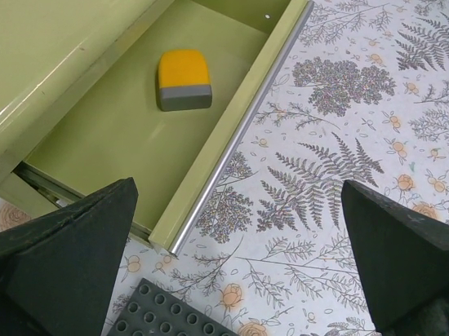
Which object is more distant from the gripper's fingertips, the dark grey studded plate at 155,315 or the yellow-and-grey block at 184,74? Answer: dark grey studded plate
Can you confirm whether the gripper is to the right of the drawer at 117,139? Yes or no? Answer: Yes.
With respect to the image's vertical axis, is the drawer at 117,139 displaced down or up from the yellow-and-grey block at 184,74? Answer: down
